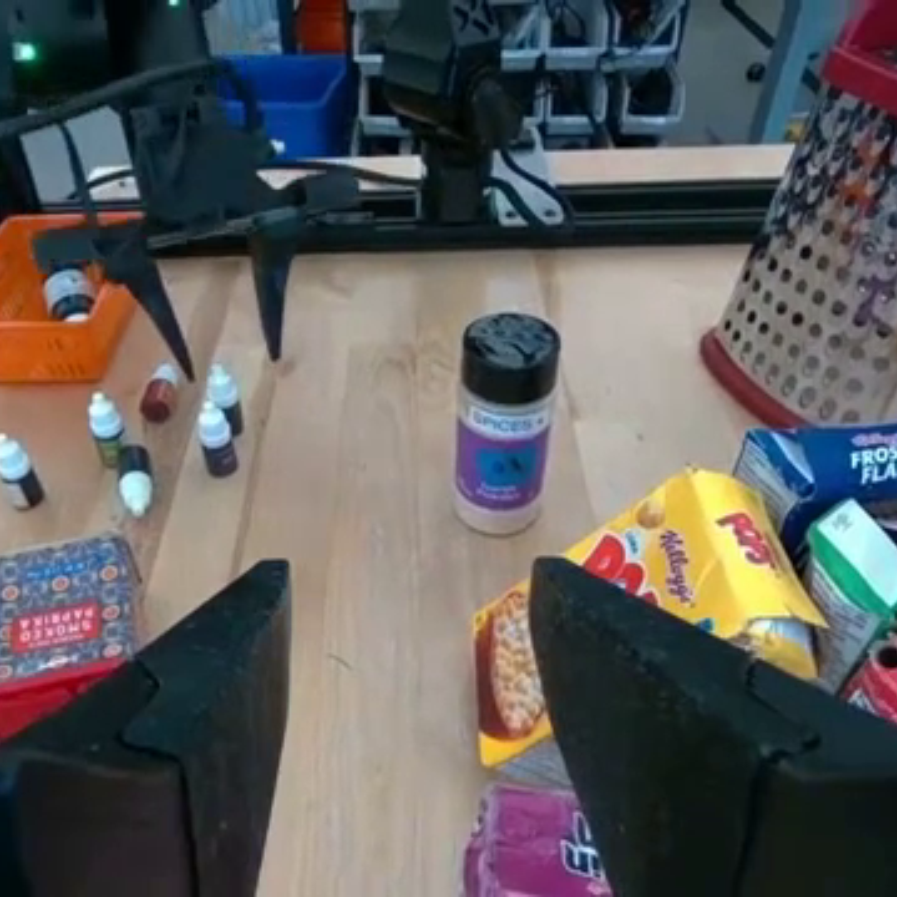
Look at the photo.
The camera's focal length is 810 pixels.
Does the direction the gripper faces take it within 2in of the small dark bottle @ [218, 447]? Yes or no?

No.

How far is the small dark bottle @ [218, 447] from where the picture was taken?

18.3in.

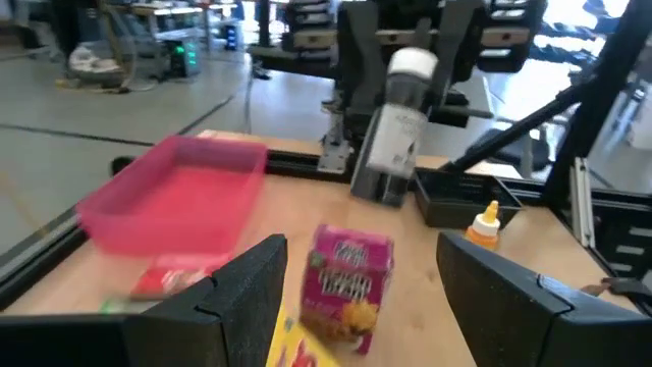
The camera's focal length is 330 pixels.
How far is the Raisin Bran box @ [347, 274] from where the picture was taken?

11.2in.

